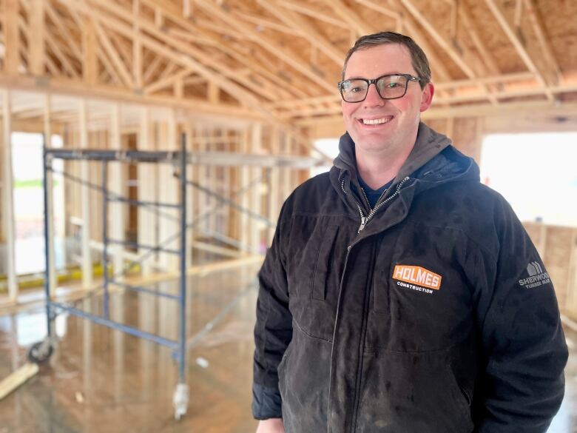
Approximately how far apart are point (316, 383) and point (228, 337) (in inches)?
128

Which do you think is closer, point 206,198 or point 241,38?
point 241,38

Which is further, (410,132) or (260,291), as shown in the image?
(260,291)

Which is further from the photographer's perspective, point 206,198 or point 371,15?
point 206,198

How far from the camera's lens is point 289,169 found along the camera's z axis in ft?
25.4

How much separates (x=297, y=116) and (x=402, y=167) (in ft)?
21.9

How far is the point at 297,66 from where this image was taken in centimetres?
539

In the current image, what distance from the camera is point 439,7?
4227 millimetres

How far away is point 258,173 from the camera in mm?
7973

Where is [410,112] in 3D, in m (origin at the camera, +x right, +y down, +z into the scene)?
(0.33, -0.28, 1.15)

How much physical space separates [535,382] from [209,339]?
3583 millimetres

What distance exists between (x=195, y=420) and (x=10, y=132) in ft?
12.4

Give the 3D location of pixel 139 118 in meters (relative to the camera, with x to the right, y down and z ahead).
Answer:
(-2.38, -1.56, 6.85)

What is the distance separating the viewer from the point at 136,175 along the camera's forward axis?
10.0 meters

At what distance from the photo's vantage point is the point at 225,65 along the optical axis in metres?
6.14

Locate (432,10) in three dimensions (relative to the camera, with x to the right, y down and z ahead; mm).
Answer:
(1431, -2045, 4258)

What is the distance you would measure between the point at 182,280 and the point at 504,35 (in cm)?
396

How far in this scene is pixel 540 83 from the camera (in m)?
4.51

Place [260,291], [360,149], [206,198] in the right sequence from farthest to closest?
[206,198]
[260,291]
[360,149]

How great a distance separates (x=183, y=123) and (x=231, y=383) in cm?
474

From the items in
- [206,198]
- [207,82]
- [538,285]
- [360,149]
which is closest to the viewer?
[538,285]

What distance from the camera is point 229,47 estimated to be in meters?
5.49

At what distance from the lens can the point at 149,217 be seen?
631 cm
